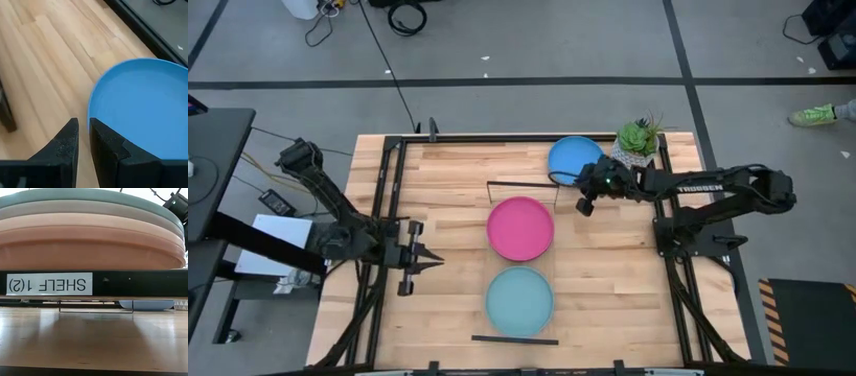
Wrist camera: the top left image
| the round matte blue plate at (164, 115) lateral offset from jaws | Right by 0.125 metres. |
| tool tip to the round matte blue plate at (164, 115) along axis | 0.120 metres. |
